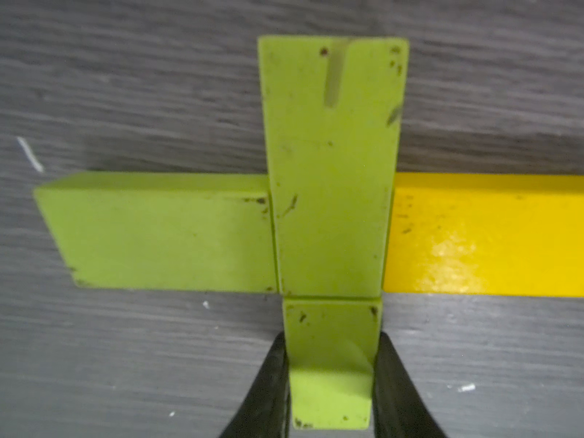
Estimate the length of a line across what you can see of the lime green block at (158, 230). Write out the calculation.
Real size ≈ 5.9 cm
Edges: (49, 229), (271, 233)
Size in pixels = √((271 − 49)² + (233 − 229)²) = 222 px
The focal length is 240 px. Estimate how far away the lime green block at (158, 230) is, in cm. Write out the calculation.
Depth = focal length × real size ÷ size in pixels = 240 × 5.9 ÷ 222 = 6.4 cm
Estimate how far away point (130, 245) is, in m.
0.065
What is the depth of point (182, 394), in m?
0.113
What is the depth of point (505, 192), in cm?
5.8
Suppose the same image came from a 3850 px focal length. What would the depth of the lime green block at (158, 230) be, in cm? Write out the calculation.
Depth = focal length × real size ÷ size in pixels = 3850 × 5.9 ÷ 222 = 102.3 cm
